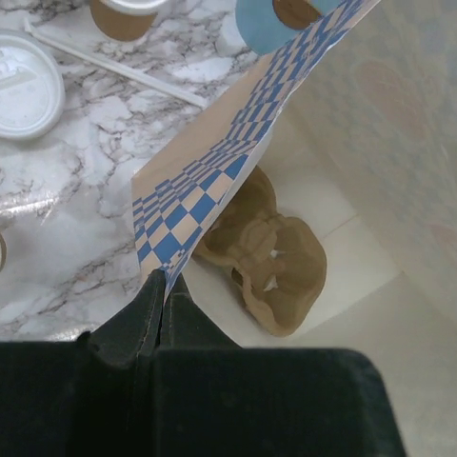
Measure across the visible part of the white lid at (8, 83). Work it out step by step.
Physical size ≈ 9.3 cm
Edge pixels: (8, 30), (8, 138)
Size in the image = 138 − 30 = 108 px
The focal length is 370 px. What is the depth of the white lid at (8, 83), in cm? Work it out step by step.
Distance = focal length × physical size / size in the image = 370 × 9.3 / 108 = 31.9 cm
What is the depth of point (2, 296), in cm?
37.1
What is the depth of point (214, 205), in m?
0.14
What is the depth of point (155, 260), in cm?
15.3
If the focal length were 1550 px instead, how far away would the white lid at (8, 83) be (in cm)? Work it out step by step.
Distance = focal length × physical size / size in the image = 1550 × 9.3 / 108 = 133.5 cm
